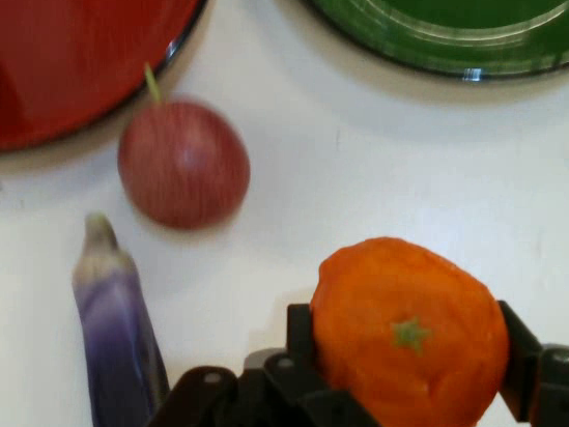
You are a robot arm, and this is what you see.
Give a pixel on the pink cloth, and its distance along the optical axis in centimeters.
There isn't a pink cloth in this view.
Find out if the apple is farther than 40 centimeters from the camera
Nope
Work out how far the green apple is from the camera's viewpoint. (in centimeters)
No green apple in view, so I can't say.
